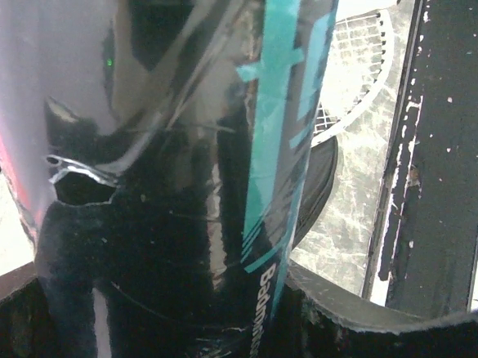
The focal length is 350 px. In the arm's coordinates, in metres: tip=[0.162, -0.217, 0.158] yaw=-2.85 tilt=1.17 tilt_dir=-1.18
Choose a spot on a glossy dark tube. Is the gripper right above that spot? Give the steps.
Glossy dark tube: at (149, 97)
Spot straight below the gripper: (174, 239)
Offset right in the image ~ 0.023 m (as if seen from straight overhead; perspective puts the point's pixel left of the landing spot)
Offset up in the image ~ 0.006 m
Image right, in the arm's axes = (cos(yaw), sin(yaw)) = (cos(-2.85), sin(-2.85)) = (-0.958, -0.287)
Image up, in the arm's axes = (-sin(yaw), cos(yaw)) = (0.287, -0.958)
Move = offset right * image right + offset up * image up = 0.023 * (-0.958, -0.287) + 0.006 * (0.287, -0.958) = (-0.020, -0.012) m
Goal = tip + move = (0.162, -0.217) + (-0.020, -0.012) = (0.142, -0.229) m
Distance to move = sqrt((-0.020)**2 + (-0.012)**2) = 0.023 m
Lined up (within 0.02 m)? 0.023 >= 0.02, so no
